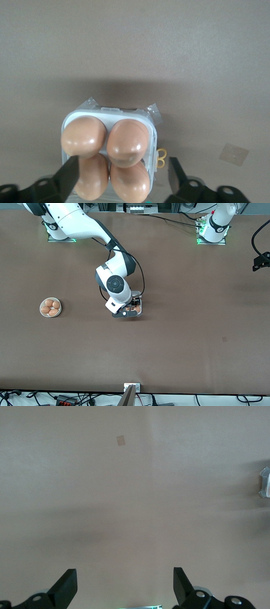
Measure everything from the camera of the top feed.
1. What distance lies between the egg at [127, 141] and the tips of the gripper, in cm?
It's 2.7 cm.
